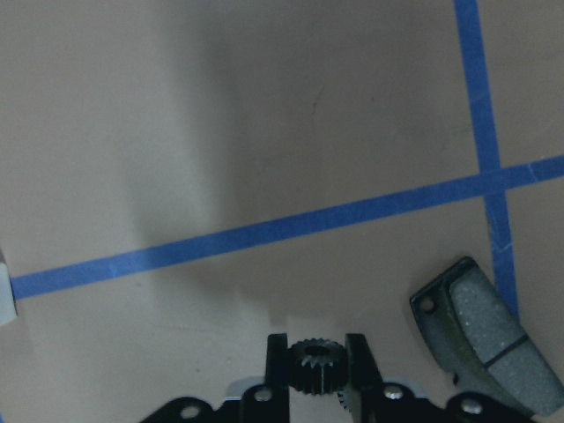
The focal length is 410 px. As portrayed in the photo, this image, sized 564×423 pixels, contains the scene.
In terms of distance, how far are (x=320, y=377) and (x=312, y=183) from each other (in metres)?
0.079

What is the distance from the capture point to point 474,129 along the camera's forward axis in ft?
0.588

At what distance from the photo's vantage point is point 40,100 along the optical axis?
164 millimetres

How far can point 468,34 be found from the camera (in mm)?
173

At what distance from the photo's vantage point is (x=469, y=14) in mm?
171

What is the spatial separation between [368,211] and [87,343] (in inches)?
5.44

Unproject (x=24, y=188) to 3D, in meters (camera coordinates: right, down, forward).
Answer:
(-0.108, -0.010, 0.169)

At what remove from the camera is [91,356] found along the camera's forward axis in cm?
18.3

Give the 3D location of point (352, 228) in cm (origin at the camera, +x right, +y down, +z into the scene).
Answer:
(3.0, 0.7, 18.2)

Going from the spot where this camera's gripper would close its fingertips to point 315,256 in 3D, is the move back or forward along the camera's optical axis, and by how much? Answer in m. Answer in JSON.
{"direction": "forward", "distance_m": 0.023}

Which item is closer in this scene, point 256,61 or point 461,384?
point 256,61

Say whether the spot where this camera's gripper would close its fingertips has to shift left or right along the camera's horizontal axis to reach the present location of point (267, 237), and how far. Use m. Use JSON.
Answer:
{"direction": "left", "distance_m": 0.020}

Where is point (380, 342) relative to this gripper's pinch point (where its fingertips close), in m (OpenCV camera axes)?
(0.033, 0.003, 0.032)

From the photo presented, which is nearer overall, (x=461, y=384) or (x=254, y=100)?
(x=254, y=100)

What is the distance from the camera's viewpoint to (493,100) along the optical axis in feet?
0.584

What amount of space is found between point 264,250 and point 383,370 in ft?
0.269

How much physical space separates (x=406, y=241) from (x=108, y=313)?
0.448 ft

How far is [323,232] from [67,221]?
11.0 centimetres

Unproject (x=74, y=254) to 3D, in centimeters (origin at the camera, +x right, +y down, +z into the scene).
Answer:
(-9.0, 1.8, 17.5)

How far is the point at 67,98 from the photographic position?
165mm

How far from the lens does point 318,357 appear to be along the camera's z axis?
0.143 meters

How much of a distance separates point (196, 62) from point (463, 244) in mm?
142

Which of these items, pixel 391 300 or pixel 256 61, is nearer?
pixel 256 61

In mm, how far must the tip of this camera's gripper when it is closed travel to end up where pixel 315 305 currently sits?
30

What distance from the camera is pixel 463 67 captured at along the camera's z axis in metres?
0.175
